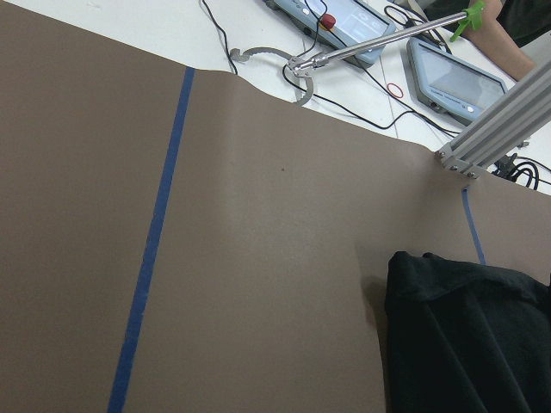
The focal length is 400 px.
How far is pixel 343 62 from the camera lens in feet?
2.725

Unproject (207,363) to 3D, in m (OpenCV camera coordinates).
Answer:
(-0.052, 0.118, 0.306)

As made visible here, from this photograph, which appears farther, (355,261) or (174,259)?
(355,261)

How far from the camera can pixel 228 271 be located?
1.160ft

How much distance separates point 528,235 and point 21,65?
66.1 cm

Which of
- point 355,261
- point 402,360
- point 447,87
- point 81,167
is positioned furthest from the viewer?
point 447,87

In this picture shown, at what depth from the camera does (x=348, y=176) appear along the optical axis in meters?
0.485

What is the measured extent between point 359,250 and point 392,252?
0.146 feet

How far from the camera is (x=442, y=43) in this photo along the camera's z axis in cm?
106.2

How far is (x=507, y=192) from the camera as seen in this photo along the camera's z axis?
613mm

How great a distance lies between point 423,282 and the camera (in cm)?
43.1

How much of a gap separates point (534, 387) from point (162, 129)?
47.9cm

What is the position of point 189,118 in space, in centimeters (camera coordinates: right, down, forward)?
(-9.2, -9.7, 42.9)

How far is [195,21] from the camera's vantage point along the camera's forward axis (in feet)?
2.312

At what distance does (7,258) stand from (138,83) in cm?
22.4

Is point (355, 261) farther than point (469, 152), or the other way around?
point (469, 152)

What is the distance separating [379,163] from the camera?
522 millimetres

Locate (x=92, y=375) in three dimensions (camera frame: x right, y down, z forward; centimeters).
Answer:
(-12.4, 11.3, 27.1)

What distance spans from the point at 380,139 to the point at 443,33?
0.783m

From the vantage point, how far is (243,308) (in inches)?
13.42

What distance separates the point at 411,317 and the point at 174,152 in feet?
0.934

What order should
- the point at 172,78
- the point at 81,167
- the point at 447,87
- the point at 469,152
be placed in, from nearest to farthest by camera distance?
1. the point at 81,167
2. the point at 172,78
3. the point at 469,152
4. the point at 447,87

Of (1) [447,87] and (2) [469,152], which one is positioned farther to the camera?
(1) [447,87]
